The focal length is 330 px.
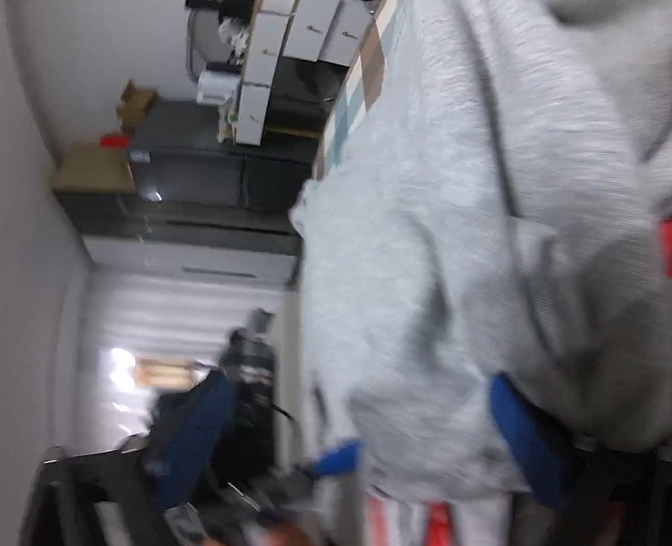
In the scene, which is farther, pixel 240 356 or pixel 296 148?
pixel 296 148

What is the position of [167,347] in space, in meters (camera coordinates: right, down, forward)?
(-1.625, 0.695, 2.782)

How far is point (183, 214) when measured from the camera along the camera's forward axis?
2.228 m

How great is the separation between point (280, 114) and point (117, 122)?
1251 millimetres

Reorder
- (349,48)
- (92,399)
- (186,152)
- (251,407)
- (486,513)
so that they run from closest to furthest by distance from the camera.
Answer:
(486,513), (251,407), (349,48), (186,152), (92,399)

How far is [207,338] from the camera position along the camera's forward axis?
294.7 cm

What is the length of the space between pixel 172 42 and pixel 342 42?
1023 mm

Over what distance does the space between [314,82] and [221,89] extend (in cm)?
54.7

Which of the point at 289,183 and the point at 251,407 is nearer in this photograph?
the point at 251,407

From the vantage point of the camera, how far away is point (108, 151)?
1875mm

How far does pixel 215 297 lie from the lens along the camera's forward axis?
3.115 meters

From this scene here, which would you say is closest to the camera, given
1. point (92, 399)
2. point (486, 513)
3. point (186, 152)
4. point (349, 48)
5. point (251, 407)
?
point (486, 513)

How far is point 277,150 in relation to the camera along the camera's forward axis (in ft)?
5.664

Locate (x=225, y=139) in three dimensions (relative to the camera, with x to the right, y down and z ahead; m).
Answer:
(-0.626, -0.744, 1.660)

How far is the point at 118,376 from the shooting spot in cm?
247.7

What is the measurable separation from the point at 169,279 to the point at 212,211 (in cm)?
122.4

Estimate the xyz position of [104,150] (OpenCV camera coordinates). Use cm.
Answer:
(-174.8, -91.4, 186.9)

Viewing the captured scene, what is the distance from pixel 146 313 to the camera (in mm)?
2824

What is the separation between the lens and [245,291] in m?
3.238

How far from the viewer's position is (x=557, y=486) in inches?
2.16

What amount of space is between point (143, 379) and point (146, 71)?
8.318 ft

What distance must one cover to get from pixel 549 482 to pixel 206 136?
195.6 cm

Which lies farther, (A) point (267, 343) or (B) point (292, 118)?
(B) point (292, 118)
